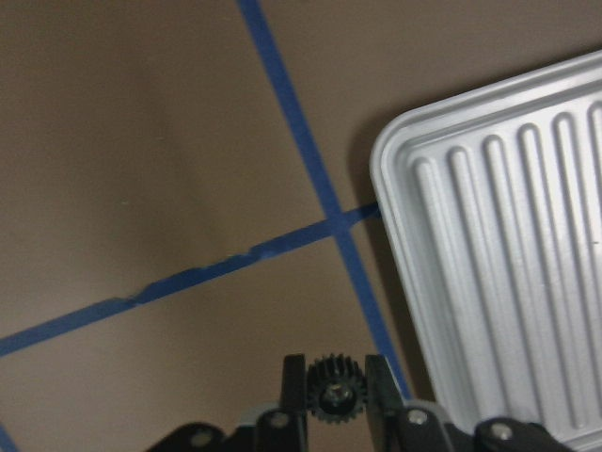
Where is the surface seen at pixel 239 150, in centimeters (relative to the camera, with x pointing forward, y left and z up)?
(23.1, 3.4, 4.0)

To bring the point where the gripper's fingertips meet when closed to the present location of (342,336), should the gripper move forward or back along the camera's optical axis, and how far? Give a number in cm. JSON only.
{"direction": "forward", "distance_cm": 10.1}

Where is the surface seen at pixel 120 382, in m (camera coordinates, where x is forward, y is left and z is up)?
(0.260, 0.108, -0.093)

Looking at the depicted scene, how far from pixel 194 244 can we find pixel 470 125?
16.3cm

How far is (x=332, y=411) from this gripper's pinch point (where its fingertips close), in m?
0.031

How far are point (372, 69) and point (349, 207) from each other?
2.88 inches

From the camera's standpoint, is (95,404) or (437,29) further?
(95,404)

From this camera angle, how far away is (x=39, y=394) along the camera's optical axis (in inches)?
10.21

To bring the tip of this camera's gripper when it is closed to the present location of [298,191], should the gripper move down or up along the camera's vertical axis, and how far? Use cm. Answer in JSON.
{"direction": "up", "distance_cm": 7.6}

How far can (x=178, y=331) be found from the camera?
0.254m

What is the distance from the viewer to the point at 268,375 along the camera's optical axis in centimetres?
26.4

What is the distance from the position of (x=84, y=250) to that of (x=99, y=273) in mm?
15

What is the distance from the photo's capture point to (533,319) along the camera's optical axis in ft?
0.865

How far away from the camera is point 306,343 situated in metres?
0.260

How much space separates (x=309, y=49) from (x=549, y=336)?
220 millimetres

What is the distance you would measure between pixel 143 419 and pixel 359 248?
0.169 meters

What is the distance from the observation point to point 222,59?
22.0 cm

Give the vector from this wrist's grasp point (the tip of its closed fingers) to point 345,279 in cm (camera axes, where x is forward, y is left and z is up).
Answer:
(9.2, -1.3, 2.7)

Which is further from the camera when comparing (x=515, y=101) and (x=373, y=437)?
(x=515, y=101)

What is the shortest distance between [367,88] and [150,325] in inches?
7.04

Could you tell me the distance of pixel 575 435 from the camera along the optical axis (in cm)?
28.6

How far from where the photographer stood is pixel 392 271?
25.2 centimetres

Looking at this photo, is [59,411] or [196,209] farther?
[59,411]

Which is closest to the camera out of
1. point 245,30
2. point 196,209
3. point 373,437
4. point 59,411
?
point 373,437

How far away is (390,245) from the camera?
0.248m

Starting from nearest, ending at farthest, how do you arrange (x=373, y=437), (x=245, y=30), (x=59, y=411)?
(x=373, y=437)
(x=245, y=30)
(x=59, y=411)

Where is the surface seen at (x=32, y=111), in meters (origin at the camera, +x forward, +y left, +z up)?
(0.221, 0.137, 0.058)
